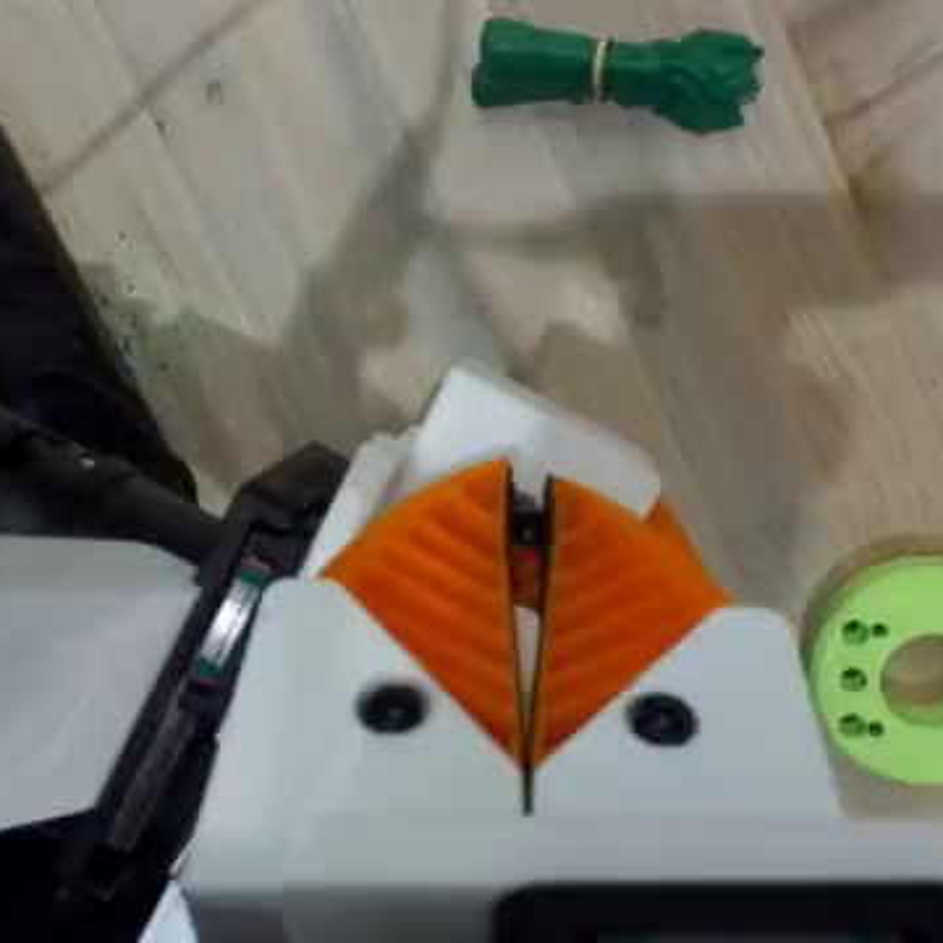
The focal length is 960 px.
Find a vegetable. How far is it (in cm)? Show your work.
Position in the image: (611, 66)
Edge pixels: (474, 64), (761, 85)
Apparent span = sqrt((761 - 474)**2 + (85 - 64)**2) = 288 px
True span ~ 9.7 cm
Distance = focal length * true span / apparent span = 960 * 9.7 / 288 = 32.3 cm
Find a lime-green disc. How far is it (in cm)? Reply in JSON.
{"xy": [931, 666], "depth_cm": 36.4}
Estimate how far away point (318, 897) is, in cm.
9.0
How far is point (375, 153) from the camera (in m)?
0.359
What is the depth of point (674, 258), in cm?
35.1
